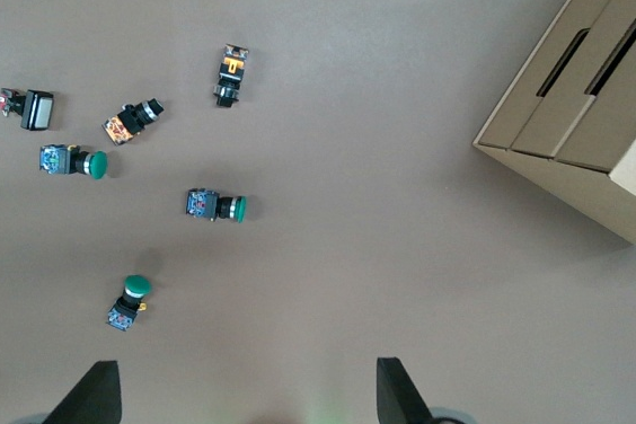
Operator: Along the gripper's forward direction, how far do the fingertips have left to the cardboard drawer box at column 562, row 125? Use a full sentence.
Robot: Projected onto the approach axis, the distance from the fingertips to the cardboard drawer box at column 562, row 125 comes to 30.3 centimetres.
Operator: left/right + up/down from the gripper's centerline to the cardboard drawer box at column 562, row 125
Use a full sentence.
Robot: The alignment correction needed for the cardboard drawer box at column 562, row 125 in the gripper's frame is 31.3 centimetres right and 11.1 centimetres up.
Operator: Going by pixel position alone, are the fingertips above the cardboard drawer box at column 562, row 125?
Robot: No.
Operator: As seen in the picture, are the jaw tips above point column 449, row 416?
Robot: Yes.
